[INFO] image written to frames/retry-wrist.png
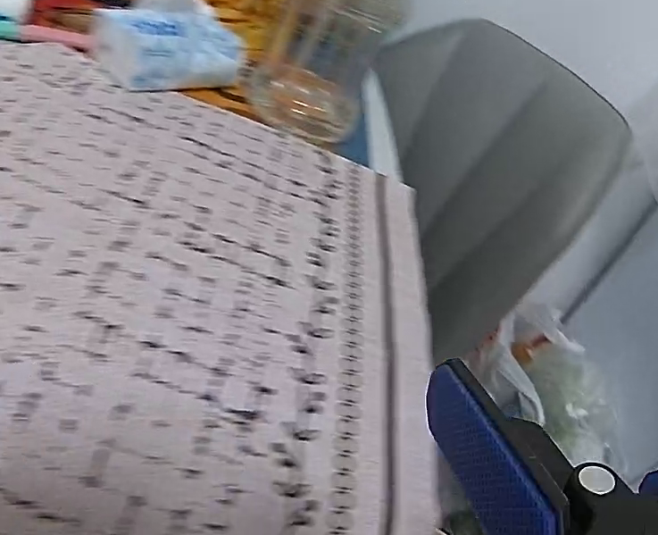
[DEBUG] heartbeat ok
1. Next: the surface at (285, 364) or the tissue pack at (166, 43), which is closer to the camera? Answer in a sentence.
That would be the surface at (285, 364).
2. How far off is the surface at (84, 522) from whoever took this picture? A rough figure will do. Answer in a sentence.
Its depth is about 197 mm.
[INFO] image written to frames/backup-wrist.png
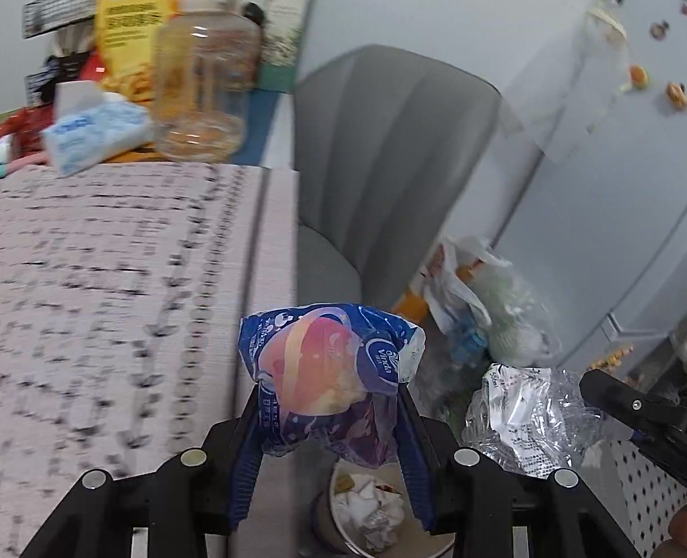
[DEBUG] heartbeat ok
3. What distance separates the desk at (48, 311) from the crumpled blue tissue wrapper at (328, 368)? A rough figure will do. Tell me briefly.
About 226 mm, straight-line.
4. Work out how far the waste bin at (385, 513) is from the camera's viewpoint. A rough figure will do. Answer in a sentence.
It's roughly 592 mm from the lens.
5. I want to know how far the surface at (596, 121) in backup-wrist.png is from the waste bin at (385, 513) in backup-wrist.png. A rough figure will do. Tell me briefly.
Approximately 979 mm.
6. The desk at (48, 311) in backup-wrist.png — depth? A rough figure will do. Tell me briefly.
Approximately 186 mm.
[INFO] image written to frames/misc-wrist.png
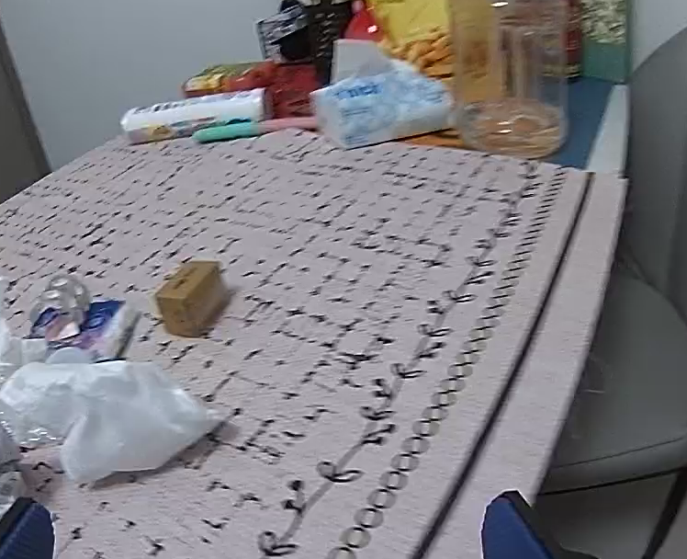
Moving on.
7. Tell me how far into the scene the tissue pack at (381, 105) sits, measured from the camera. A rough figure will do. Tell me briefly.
589 mm.
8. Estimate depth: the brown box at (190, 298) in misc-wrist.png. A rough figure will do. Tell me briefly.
Around 348 mm.
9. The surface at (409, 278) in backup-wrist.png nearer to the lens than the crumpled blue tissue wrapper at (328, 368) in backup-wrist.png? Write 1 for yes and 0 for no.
0
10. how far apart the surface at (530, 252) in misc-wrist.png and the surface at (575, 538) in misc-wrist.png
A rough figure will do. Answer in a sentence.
The distance is about 778 mm.
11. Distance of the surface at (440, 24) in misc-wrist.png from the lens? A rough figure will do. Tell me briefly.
Depth: 677 mm.
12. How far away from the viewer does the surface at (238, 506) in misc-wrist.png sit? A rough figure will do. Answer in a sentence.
I'd estimate 250 mm.
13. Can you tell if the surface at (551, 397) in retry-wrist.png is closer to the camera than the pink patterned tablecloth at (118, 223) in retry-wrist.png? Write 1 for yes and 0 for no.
0
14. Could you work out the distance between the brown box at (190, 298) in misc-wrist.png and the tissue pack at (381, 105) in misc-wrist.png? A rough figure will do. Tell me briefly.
roughly 343 mm
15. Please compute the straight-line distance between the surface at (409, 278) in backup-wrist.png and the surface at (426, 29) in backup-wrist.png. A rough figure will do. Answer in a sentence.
I get 611 mm.
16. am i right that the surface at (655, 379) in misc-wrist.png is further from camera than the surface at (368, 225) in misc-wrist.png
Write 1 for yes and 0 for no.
1
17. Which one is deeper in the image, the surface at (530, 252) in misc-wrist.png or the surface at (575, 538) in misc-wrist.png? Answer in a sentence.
That would be the surface at (575, 538) in misc-wrist.png.
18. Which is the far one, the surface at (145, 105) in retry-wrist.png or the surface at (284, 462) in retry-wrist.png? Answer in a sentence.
The surface at (145, 105) in retry-wrist.png lies farther out.
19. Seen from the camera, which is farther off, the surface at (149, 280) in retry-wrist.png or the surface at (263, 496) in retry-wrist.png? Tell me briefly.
Farther: the surface at (149, 280) in retry-wrist.png
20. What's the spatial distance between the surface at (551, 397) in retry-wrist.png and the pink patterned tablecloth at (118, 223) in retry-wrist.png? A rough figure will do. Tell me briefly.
916 mm or so.
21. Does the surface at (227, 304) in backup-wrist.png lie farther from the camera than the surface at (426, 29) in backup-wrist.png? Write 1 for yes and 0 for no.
0
